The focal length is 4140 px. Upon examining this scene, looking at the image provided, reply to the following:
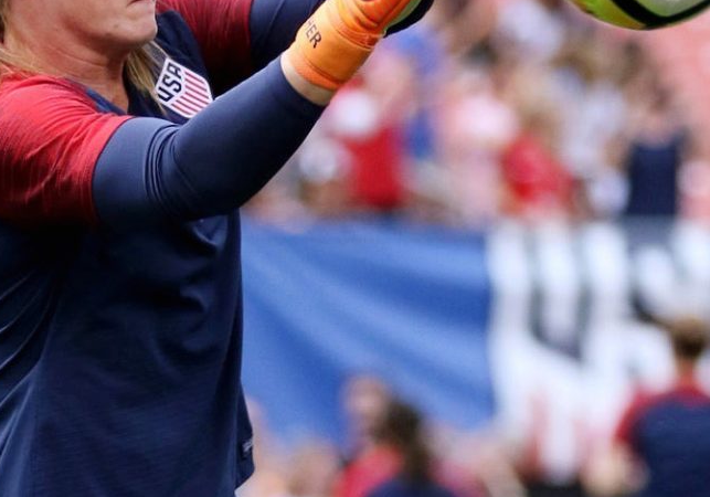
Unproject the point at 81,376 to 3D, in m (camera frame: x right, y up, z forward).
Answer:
(-0.42, -0.19, 6.32)

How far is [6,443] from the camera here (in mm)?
6476

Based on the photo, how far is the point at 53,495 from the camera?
20.8ft

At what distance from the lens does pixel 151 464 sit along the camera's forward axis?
6325 mm

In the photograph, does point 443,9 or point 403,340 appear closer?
point 403,340

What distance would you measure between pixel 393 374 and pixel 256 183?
13197mm

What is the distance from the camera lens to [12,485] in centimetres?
640

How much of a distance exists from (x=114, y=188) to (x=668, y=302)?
13373mm

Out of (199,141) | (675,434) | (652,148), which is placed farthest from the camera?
(652,148)

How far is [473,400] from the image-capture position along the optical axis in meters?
19.0

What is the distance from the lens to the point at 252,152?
5.64 m

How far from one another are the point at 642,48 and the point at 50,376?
15718mm

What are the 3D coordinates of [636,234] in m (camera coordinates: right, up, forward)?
(1.29, 0.06, 19.10)

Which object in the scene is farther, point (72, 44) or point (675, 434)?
point (675, 434)

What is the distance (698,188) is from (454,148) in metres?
1.72

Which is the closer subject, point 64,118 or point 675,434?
point 64,118

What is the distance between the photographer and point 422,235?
19045mm

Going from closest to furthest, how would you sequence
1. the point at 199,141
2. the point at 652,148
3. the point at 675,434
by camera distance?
the point at 199,141, the point at 675,434, the point at 652,148

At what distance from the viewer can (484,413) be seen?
750 inches

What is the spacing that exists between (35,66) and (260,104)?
2.94 feet

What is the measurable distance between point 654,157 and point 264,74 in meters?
14.3

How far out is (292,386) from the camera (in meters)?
18.7

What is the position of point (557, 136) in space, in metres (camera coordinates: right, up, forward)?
(1.01, 0.56, 20.79)
